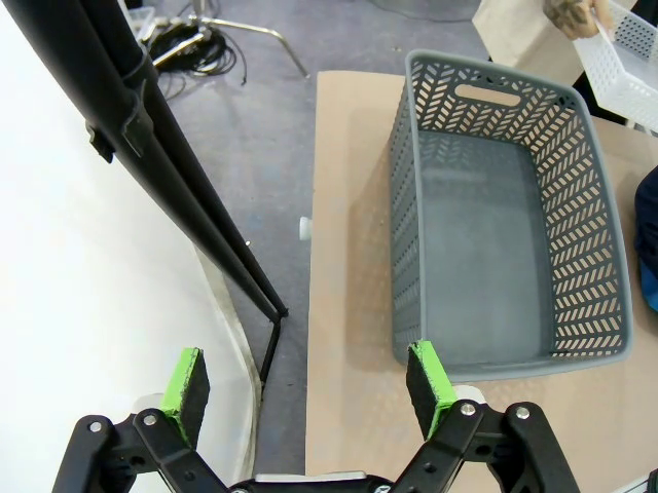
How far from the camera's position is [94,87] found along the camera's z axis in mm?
126

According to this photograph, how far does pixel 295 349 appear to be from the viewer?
121.7 centimetres

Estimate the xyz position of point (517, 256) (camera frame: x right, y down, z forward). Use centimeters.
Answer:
(22.4, 0.8, 40.3)

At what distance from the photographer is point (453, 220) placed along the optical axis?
0.411m

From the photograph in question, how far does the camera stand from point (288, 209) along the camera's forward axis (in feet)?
4.471

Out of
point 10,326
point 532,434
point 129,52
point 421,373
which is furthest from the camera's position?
point 10,326

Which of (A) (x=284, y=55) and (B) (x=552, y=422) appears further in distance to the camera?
(A) (x=284, y=55)

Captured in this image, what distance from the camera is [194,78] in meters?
1.537

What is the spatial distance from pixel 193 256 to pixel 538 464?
45.37 inches

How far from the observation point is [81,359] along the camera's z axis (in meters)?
0.366

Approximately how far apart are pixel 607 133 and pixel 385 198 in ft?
1.443

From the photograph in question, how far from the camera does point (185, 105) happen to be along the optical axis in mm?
1492

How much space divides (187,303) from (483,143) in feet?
2.403

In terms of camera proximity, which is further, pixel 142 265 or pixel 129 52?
pixel 142 265

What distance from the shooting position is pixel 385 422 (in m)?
0.347

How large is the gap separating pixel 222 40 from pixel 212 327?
1410mm

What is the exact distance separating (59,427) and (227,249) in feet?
0.923

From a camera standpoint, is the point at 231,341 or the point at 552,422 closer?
the point at 552,422

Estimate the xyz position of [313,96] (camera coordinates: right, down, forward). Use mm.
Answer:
(-65, -663, 1521)

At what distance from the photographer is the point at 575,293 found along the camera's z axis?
0.350 m

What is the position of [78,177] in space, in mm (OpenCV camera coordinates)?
(-425, -123, 528)

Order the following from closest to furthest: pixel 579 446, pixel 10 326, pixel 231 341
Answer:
pixel 10 326, pixel 579 446, pixel 231 341

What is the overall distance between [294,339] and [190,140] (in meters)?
0.913
